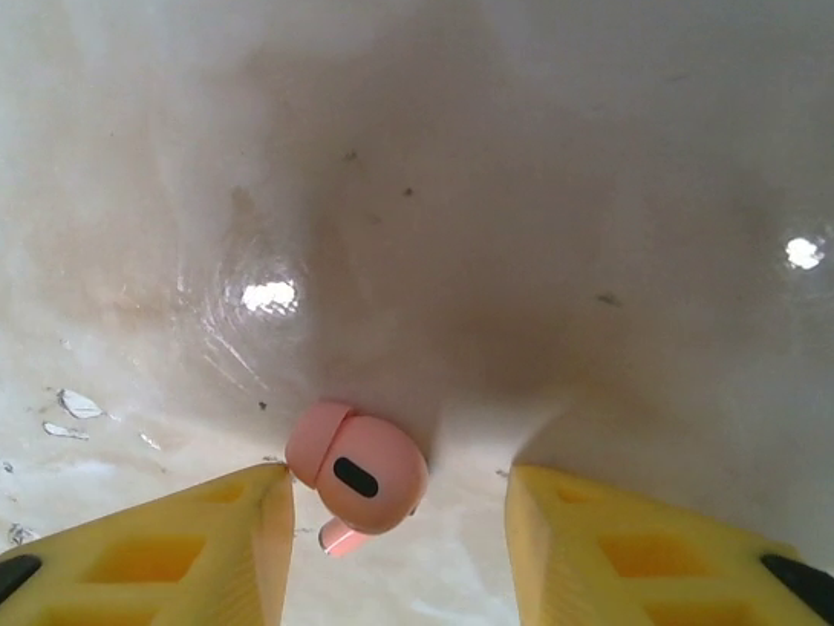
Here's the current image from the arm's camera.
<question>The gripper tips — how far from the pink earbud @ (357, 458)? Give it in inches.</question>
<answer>0.5 in.</answer>
